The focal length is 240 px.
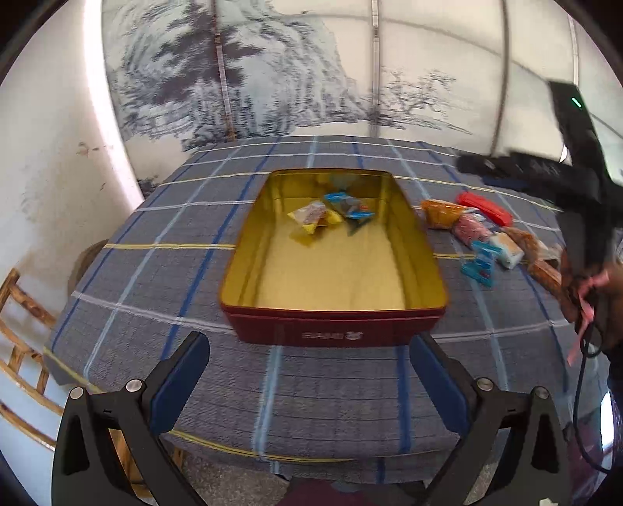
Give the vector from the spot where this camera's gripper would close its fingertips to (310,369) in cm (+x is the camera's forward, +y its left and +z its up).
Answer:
(4.6, 0.0, -4.8)

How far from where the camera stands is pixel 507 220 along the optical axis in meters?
0.30

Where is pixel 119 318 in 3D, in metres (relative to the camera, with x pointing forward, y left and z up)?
(0.208, 0.221, -0.063)

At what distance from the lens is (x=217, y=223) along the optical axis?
0.32m

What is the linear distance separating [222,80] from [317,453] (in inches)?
35.17

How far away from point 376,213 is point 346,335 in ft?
0.68

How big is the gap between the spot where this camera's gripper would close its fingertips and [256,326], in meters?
0.06

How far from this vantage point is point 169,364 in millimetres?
74

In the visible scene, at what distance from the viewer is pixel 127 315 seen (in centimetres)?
21.2

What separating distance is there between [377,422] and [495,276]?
0.735ft

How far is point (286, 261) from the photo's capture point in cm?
26.4

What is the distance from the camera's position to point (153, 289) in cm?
23.9

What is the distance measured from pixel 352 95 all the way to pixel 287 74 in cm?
21.9

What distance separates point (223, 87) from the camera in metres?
0.58

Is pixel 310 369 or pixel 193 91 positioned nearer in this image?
pixel 310 369

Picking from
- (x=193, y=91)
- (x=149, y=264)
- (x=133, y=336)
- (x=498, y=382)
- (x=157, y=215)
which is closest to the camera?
(x=498, y=382)

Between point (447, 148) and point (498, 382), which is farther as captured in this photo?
point (447, 148)

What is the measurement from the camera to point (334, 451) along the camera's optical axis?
129mm

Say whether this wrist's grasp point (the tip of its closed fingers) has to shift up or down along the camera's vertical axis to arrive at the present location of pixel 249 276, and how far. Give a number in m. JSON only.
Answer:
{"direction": "up", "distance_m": 0.022}

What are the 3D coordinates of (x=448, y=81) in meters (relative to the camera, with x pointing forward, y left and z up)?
(0.523, -0.465, 0.616)

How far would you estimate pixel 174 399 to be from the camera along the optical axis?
6.7cm

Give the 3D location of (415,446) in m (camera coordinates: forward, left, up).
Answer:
(0.124, -0.076, -0.131)

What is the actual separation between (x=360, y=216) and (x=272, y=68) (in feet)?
2.06

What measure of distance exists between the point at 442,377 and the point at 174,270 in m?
0.29

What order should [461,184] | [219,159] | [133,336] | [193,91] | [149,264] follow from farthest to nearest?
[193,91] > [219,159] > [461,184] > [149,264] > [133,336]

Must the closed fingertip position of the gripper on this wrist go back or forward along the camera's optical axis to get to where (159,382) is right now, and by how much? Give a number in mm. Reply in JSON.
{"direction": "back", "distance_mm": 66}

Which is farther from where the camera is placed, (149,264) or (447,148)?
(447,148)
